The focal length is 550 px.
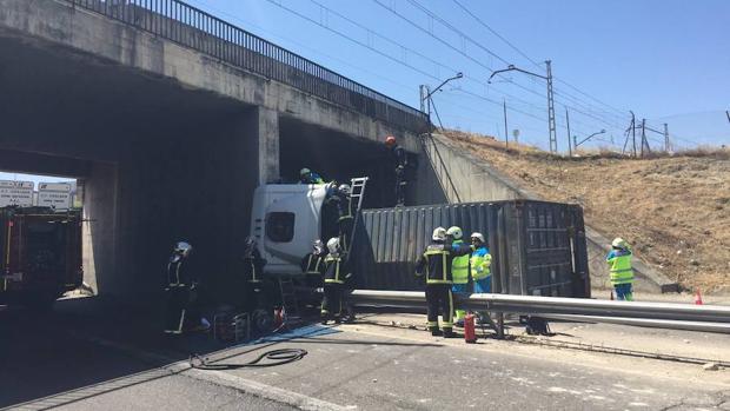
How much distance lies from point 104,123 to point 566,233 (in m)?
12.6

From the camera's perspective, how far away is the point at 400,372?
257 inches

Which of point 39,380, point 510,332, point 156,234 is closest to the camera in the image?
point 39,380

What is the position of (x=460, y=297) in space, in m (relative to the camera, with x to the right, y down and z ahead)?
(1.51, 1.44, 8.68)

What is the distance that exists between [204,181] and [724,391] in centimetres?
1364

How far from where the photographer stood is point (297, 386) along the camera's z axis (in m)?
6.15

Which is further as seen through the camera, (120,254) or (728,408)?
(120,254)

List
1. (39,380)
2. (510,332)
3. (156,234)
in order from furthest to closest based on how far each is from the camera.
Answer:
(156,234) > (510,332) > (39,380)

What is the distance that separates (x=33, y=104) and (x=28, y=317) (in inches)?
216

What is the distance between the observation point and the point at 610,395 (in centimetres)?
536

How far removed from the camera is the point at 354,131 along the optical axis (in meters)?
18.9

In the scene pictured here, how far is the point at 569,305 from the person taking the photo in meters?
7.61

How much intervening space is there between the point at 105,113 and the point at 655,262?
16700 millimetres

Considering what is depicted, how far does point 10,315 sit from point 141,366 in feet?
33.6

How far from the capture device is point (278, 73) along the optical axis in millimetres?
15383

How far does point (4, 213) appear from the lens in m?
15.6

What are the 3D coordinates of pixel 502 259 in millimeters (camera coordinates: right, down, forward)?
(2544, 1005, 10234)

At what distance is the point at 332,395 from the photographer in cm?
577

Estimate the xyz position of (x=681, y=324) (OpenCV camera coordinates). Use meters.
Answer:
(3.83, 1.44, 6.69)

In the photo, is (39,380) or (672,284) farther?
(672,284)

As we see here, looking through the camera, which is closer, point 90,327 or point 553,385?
point 553,385

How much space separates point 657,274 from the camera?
52.3 ft

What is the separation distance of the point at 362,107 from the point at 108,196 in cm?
998
